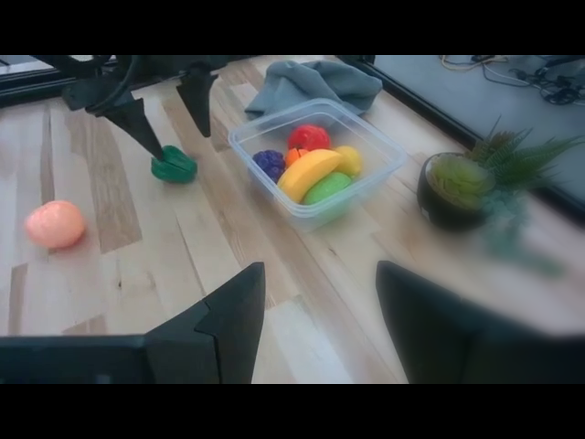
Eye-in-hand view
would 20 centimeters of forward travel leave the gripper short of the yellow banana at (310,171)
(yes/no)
yes
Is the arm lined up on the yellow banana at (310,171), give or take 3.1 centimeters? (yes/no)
yes
